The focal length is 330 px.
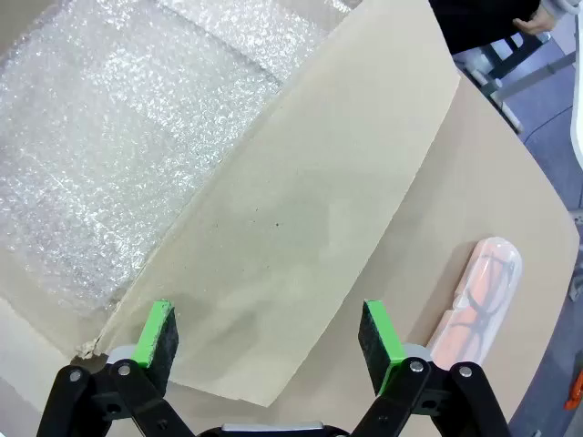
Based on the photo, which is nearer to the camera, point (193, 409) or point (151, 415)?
point (151, 415)

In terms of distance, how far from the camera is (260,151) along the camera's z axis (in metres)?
0.156

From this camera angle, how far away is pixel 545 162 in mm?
1652

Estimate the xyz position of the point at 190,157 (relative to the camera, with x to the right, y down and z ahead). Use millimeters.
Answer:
(-73, -48, 226)

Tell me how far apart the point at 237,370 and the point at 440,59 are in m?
0.291

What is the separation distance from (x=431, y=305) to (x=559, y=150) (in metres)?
2.374

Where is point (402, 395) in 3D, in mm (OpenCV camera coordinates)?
(32, 50, 83)

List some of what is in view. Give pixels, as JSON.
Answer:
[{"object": "pale pink glasses case", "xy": [478, 301]}]

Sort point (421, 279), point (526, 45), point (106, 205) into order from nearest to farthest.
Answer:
point (106, 205), point (421, 279), point (526, 45)

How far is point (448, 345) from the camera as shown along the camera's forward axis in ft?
0.909

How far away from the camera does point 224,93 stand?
9.38 inches

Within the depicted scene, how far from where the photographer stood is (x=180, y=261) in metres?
0.143

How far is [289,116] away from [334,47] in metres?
0.055

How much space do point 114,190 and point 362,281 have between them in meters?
0.204

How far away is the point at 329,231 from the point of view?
0.198m

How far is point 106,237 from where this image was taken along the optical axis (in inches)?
8.00

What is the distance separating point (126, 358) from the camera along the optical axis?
3.85 inches

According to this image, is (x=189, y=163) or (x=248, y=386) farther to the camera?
(x=189, y=163)
